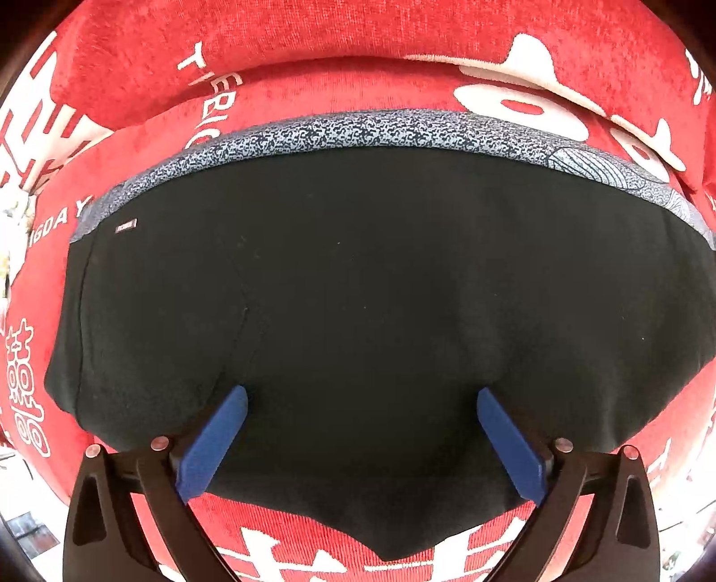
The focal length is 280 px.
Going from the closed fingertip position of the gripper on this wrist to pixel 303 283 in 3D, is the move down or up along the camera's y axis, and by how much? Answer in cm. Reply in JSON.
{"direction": "up", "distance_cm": 4.6}

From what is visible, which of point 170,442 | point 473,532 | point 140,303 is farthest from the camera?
point 140,303

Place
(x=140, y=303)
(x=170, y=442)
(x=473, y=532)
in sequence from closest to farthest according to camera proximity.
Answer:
(x=170, y=442) < (x=473, y=532) < (x=140, y=303)

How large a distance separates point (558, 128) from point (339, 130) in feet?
0.527

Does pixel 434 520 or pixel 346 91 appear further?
pixel 346 91

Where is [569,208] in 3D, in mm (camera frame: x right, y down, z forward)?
(120, -56, 116)

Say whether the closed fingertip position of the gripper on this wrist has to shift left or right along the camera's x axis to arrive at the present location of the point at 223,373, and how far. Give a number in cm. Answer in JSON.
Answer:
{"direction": "left", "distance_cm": 6.1}

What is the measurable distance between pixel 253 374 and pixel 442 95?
0.195 meters

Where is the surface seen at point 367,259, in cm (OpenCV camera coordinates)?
(0.4, -2.1, 11.7)

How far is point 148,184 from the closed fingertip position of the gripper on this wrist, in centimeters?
18.4

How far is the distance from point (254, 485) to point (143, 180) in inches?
7.83

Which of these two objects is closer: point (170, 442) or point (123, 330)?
point (170, 442)

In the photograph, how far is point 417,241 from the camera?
0.117 meters

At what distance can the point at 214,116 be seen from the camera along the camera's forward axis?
141mm

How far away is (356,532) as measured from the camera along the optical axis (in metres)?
0.097

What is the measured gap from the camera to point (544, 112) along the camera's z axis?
133 mm

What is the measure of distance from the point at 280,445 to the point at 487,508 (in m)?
0.100

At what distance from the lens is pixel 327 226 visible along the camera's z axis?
0.120 meters

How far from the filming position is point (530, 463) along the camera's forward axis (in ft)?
0.207

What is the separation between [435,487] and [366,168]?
151mm

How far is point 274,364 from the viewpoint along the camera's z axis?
4.45 inches

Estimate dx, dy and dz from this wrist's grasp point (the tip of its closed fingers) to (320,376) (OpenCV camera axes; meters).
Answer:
(-0.015, -0.007, -0.020)

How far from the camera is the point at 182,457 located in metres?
0.061

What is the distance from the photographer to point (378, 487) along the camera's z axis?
0.331ft

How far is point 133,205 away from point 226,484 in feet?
0.601

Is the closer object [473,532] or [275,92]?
[473,532]

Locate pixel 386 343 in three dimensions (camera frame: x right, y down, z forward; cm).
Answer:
(1.2, 1.4, 11.1)
